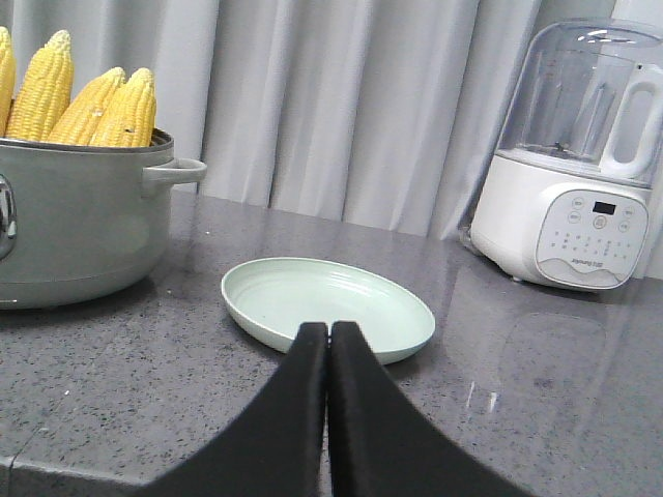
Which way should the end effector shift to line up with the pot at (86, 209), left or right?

left

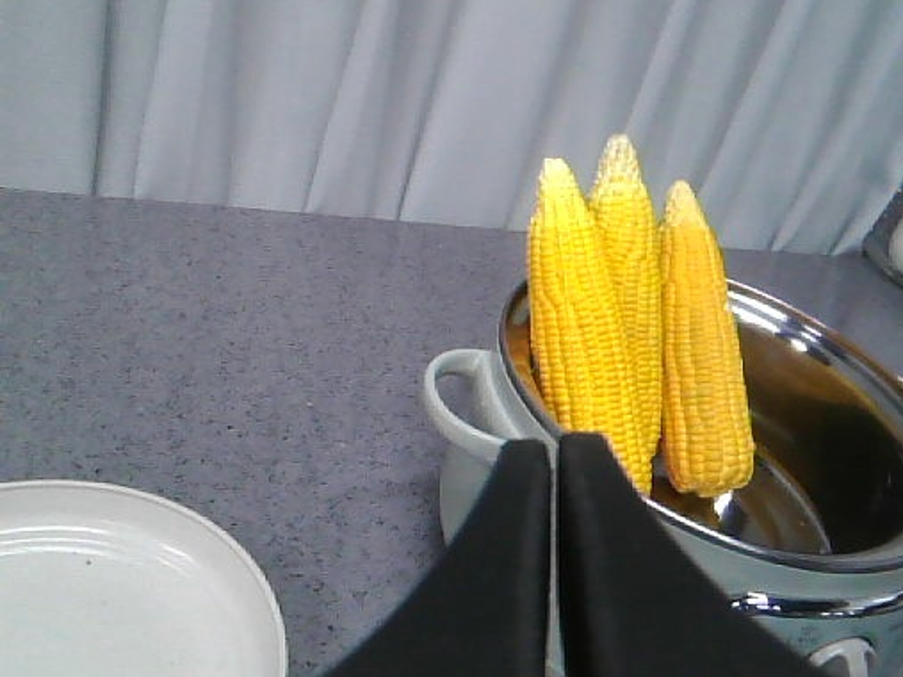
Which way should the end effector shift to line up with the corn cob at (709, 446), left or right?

right

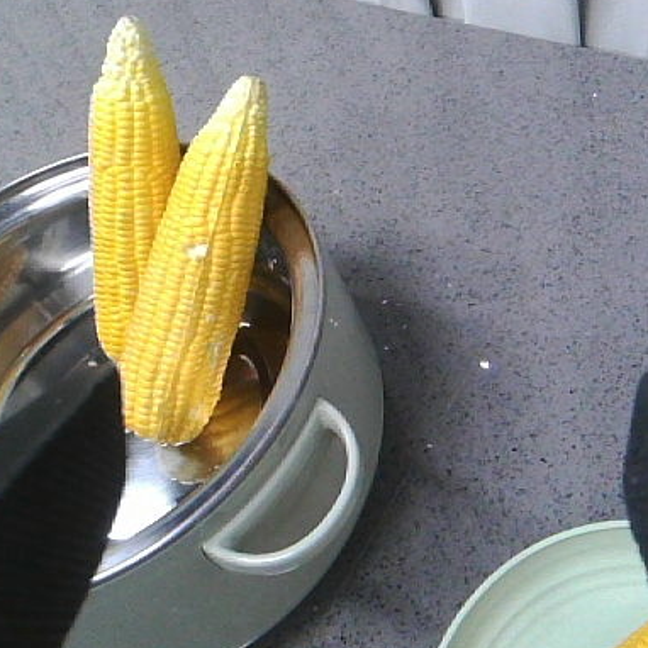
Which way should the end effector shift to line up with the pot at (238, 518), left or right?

left

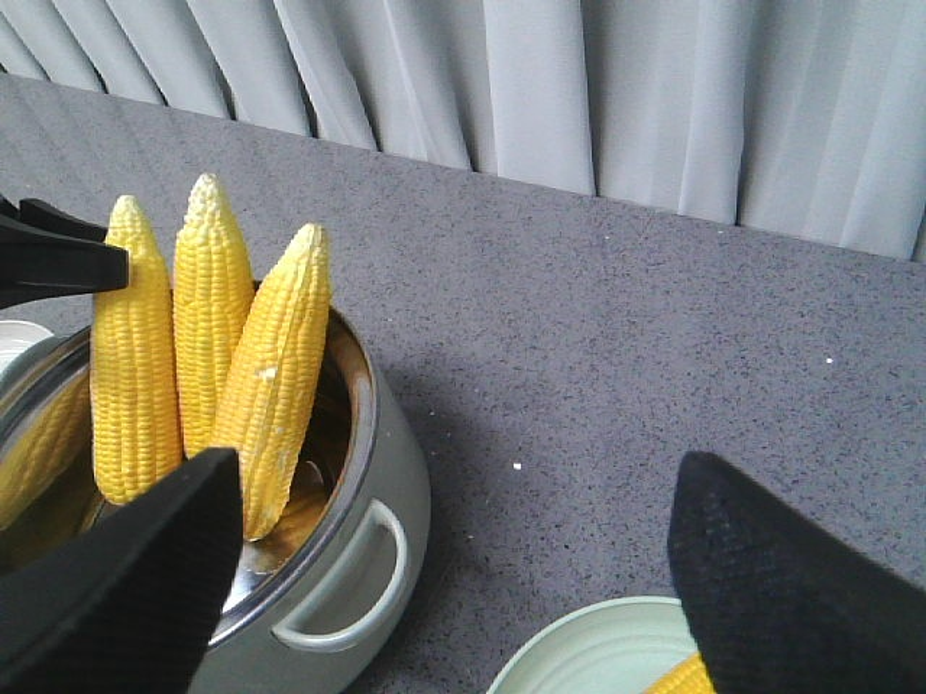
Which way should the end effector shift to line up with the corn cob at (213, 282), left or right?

left

